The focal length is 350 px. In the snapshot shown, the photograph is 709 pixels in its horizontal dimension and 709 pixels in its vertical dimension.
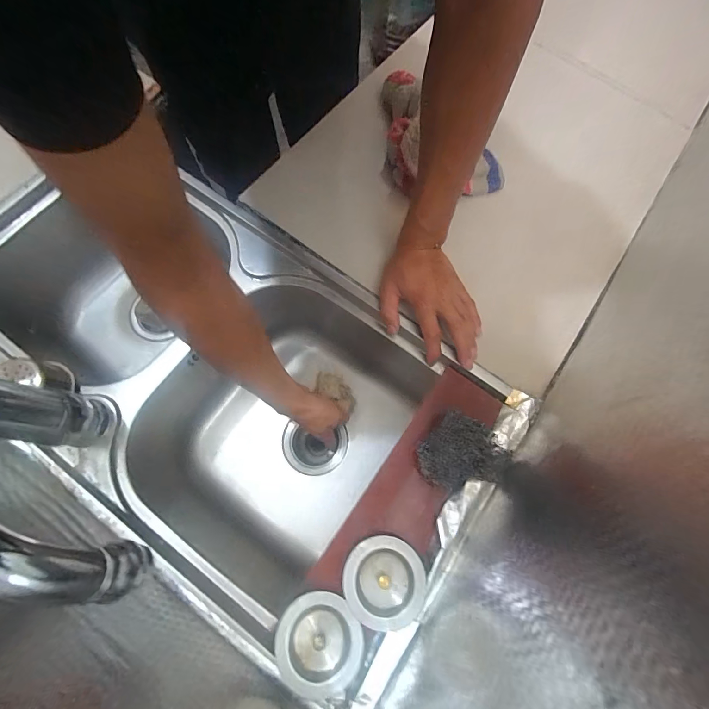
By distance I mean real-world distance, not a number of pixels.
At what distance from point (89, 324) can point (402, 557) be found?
634 millimetres

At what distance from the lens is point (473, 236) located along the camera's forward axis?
2.102 ft

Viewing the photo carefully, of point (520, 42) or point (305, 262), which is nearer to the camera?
point (520, 42)

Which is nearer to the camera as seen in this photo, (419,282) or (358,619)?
(358,619)

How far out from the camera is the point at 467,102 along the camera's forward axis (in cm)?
33.6

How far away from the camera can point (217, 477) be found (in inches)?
22.47

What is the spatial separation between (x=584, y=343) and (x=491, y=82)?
12.61 inches

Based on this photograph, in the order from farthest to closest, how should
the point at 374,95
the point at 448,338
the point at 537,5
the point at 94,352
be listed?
1. the point at 374,95
2. the point at 94,352
3. the point at 448,338
4. the point at 537,5

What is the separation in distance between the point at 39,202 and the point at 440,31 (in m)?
0.579

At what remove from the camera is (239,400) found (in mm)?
600

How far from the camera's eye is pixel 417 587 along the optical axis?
0.367 metres

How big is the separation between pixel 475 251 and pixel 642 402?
425 millimetres

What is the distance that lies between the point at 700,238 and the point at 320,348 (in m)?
0.490

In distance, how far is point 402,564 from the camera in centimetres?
37.8

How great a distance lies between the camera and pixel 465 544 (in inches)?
15.33

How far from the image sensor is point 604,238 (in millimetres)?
559

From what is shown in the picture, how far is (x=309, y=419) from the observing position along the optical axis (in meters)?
0.532

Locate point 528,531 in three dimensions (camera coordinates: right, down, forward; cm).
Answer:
(18.6, 19.0, 37.4)

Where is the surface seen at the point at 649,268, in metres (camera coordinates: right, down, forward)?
(0.356, -0.104, 0.421)

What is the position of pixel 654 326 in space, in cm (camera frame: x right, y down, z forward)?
(26.8, -2.5, 31.1)

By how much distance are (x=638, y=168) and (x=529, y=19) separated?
50.7cm

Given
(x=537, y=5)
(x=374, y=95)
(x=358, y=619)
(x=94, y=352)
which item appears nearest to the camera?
(x=537, y=5)

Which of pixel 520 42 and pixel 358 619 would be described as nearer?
pixel 520 42
